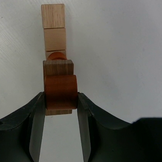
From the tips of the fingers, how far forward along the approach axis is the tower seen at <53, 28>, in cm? 9.5 cm
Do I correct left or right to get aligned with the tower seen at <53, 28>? Left
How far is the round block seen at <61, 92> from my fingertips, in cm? 1.4 cm
